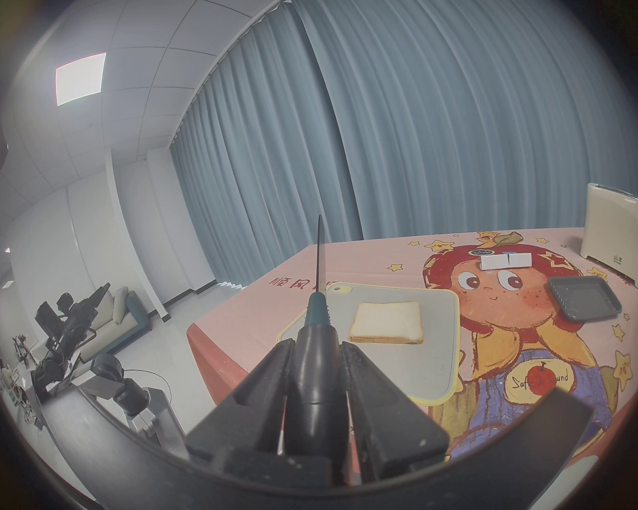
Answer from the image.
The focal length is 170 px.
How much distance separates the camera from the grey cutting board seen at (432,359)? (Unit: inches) 6.2
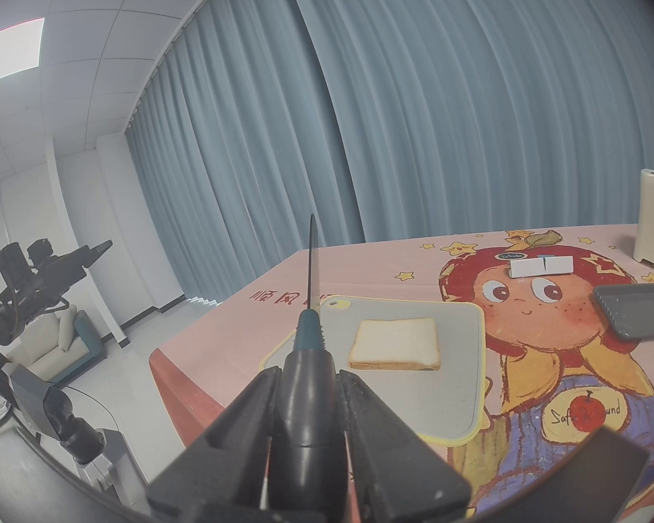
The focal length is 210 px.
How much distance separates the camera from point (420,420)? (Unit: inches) 5.8
